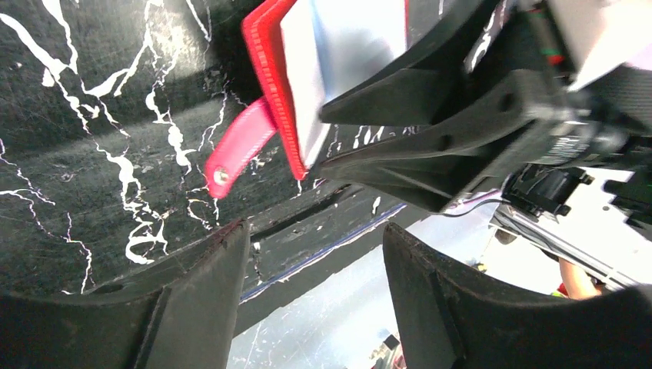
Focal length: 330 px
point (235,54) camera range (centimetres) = 20.0
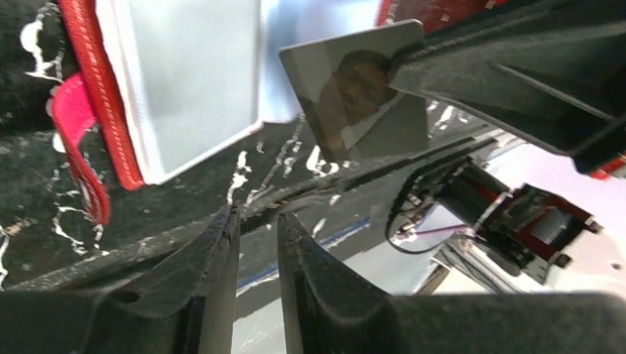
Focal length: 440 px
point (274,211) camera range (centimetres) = 30.7
